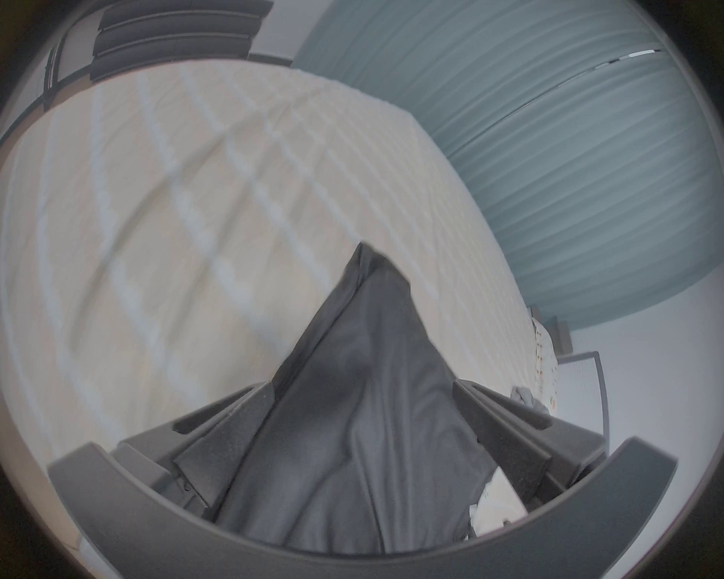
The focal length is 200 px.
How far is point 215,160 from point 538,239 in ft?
5.275

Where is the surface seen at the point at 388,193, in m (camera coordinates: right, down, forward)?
(0.048, -0.167, 0.321)

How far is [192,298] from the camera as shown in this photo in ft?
0.378

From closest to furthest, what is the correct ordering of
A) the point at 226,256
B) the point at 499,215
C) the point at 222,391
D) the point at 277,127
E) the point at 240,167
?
the point at 222,391, the point at 226,256, the point at 240,167, the point at 277,127, the point at 499,215

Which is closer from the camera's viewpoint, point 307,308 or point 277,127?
point 307,308

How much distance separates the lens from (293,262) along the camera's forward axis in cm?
17.4

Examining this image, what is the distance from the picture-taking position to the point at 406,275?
0.272m

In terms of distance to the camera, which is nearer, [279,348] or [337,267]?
[279,348]

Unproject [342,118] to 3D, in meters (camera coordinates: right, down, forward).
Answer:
(-0.039, -0.359, 0.329)

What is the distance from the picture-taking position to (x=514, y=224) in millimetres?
1061

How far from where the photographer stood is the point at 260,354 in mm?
133

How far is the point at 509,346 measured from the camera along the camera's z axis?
1.743 feet

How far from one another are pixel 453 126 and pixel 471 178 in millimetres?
355

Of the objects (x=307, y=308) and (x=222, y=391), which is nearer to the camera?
(x=222, y=391)

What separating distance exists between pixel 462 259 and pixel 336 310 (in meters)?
0.386

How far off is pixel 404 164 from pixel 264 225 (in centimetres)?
40.8

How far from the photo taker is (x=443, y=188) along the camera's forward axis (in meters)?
0.570

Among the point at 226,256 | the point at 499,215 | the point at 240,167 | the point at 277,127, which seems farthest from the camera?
the point at 499,215

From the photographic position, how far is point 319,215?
0.688 ft

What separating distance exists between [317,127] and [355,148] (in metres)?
0.079

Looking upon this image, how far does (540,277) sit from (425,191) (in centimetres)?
136.0

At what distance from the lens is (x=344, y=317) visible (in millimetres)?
180

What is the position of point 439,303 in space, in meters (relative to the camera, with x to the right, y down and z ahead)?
(0.128, 0.024, 0.306)
